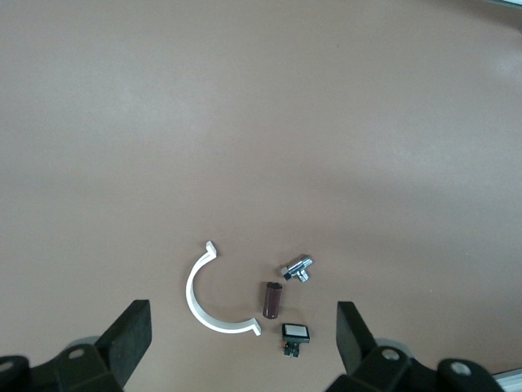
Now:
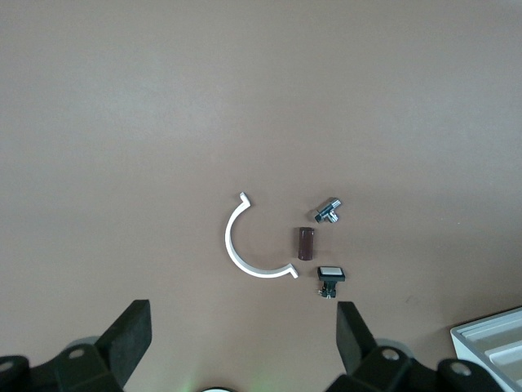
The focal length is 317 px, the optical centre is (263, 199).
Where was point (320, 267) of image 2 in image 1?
[284, 324]
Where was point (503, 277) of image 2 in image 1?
[469, 347]
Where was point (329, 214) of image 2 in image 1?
[299, 272]
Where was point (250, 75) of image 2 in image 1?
[229, 119]
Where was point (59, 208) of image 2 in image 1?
[0, 240]
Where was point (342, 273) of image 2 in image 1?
[307, 333]
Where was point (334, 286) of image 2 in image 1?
[298, 346]
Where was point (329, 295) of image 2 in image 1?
[291, 354]
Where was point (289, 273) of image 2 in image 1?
[252, 331]
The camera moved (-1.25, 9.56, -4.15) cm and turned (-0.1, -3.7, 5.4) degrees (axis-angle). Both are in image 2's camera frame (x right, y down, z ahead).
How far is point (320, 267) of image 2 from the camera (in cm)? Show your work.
In image 1: (284, 324)
Lens distortion: small
With the camera's turn undone = (284, 324) rotated by (0.1, 3.7, -5.4) degrees = (316, 321)
Disparity in y = 321 - 267 = 54 px
Pixels from centre = 321 - 199 = 122 px
Depth = (focal length * move down - pixels from centre * move ahead) / disparity = (317 * 9.56 - 122 * (-4.15)) / 54 = (3030.52 - (-506.3)) / 54 = 3536.82 / 54 = 65.5 cm
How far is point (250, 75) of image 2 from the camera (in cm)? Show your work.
In image 1: (229, 119)
Lens distortion: small
With the camera's turn undone = (229, 119) rotated by (0.1, 3.7, -5.4) degrees = (242, 121)
Disparity in y = 121 - 75 = 46 px
Pixels from centre = 121 - 199 = -78 px
Depth = (focal length * move down - pixels from centre * move ahead) / disparity = (317 * 9.56 - (-78) * (-4.15)) / 46 = (3030.52 - 323.7) / 46 = 2706.82 / 46 = 58.8 cm
